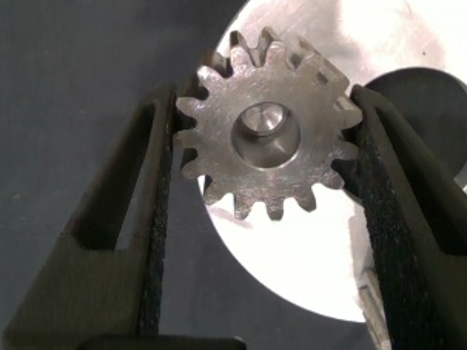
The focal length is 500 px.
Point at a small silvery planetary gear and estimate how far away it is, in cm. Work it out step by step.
Pixel: (296, 119)
Edges: (205, 201), (325, 62)
Apparent size = √((325 − 205)² + (201 − 62)²) = 184 px
True size ≈ 4.2 cm
Distance = focal length × true size / apparent size = 500 × 4.2 / 184 = 11.4 cm
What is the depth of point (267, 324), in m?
0.187
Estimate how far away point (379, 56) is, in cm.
15.1
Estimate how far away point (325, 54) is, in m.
0.150
